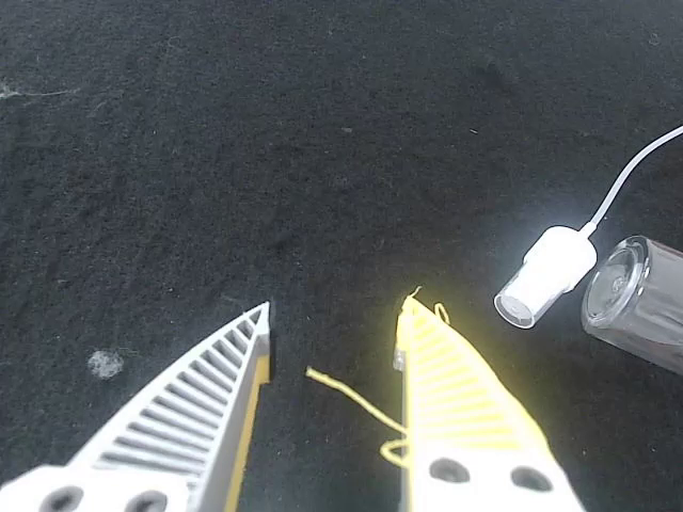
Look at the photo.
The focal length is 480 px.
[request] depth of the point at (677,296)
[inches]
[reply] 6.4 inches
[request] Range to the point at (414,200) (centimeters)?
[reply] 22.1 centimeters
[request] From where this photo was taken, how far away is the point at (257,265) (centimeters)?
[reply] 19.8 centimeters
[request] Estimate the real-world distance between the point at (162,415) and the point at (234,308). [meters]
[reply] 0.098 meters
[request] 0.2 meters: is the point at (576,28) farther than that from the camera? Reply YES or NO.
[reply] YES
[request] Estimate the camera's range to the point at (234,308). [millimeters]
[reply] 188 millimeters
